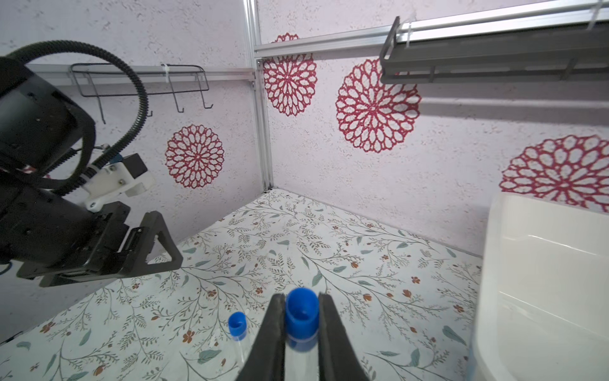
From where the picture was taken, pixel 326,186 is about 27in away.
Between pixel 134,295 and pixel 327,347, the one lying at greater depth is pixel 134,295.
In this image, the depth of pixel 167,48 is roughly 19in.
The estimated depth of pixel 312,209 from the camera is 26in.
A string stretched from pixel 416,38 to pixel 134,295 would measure 28in.
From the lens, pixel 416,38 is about 16in away.
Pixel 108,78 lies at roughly 16in from the camera.
